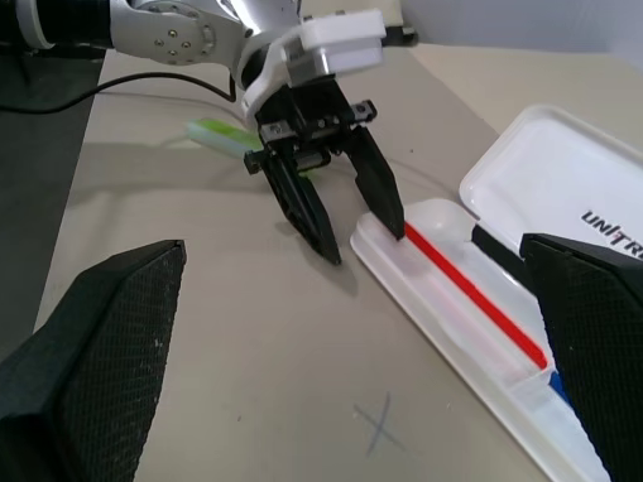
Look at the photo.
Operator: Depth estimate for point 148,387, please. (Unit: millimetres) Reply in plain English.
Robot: The distance from the camera to point 148,387 is 82 millimetres.
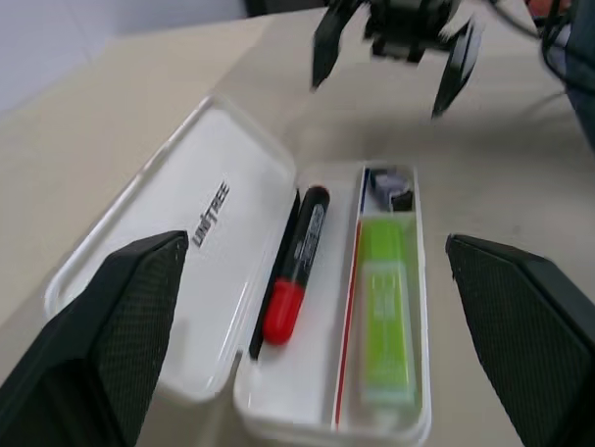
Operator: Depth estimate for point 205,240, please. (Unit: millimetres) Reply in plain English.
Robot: The distance from the camera to point 205,240 is 201 millimetres.
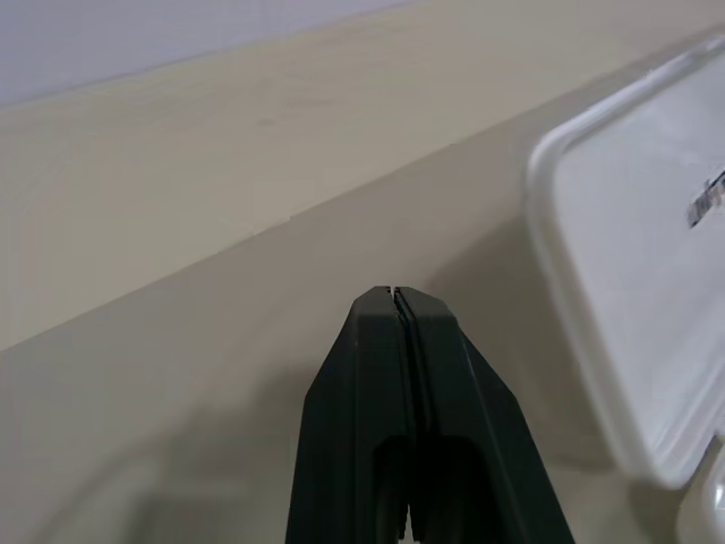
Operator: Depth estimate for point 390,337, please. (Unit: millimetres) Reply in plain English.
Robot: The distance from the camera to point 390,337 is 73 millimetres.
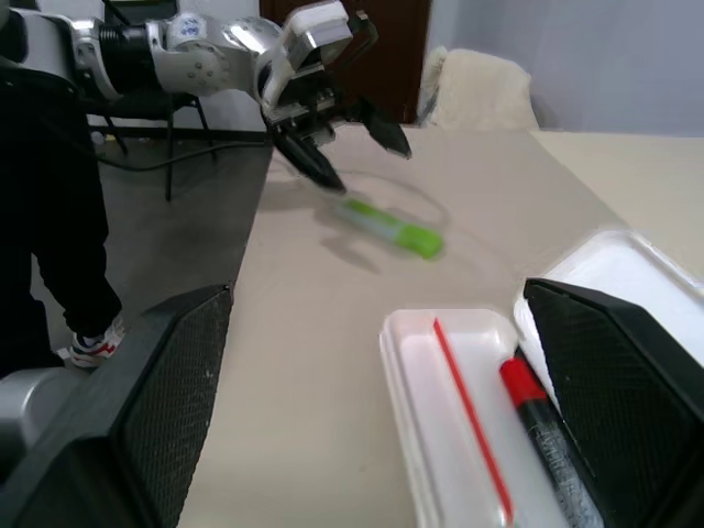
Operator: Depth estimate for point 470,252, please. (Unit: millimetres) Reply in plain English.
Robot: The distance from the camera to point 470,252 is 400 millimetres.
